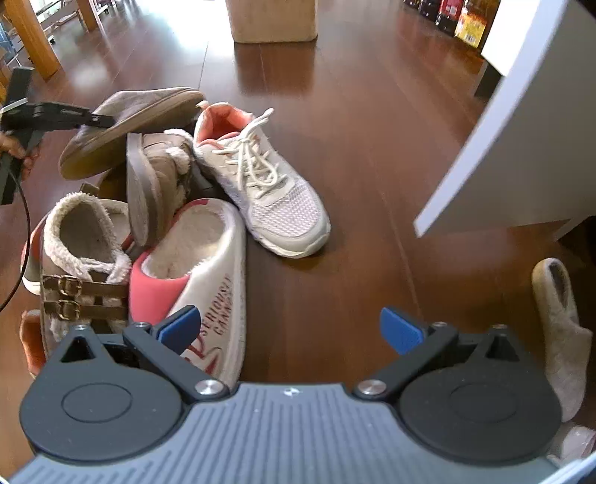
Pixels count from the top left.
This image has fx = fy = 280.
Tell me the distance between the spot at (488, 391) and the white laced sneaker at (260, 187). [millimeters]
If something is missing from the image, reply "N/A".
281mm.

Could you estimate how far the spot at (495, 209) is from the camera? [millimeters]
174mm.

